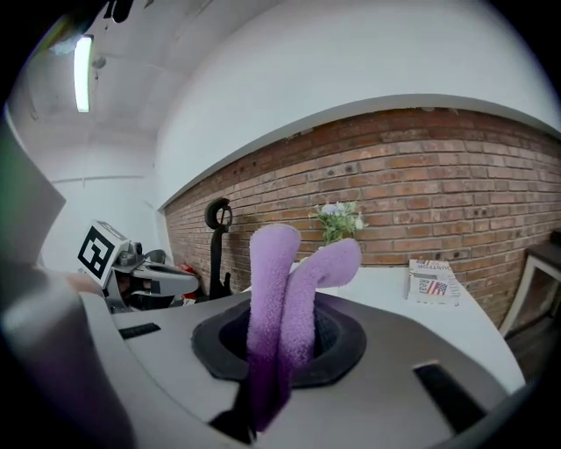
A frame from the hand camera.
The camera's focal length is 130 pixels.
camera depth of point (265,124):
55.4 cm
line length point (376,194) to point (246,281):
103.0 cm
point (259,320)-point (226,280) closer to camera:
point (259,320)
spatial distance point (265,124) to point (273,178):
28.9 cm
